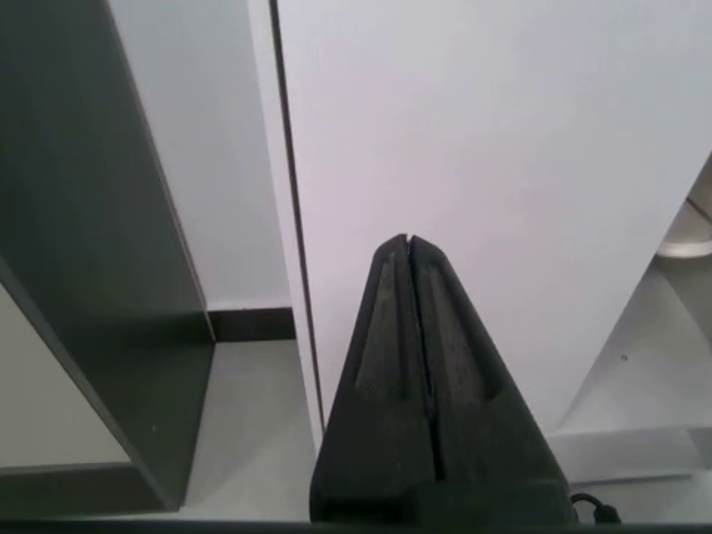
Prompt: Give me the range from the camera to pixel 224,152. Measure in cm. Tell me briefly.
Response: It's 57.4 cm away.

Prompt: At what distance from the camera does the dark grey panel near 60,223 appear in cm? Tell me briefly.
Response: Maybe 37.6 cm.

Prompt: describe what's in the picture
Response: A closed black gripper points at a large pale panel, with a dark grey panel on the left, a pale floor below and part of a white rounded object at the right edge.

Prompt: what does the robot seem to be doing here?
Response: No clear task is visible; the closed gripper is just in front of a pale panel, possibly about to push or open it.

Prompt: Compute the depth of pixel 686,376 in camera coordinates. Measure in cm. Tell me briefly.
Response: Roughly 56.5 cm from the viewpoint.

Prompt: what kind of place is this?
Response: indoors, among furniture panels

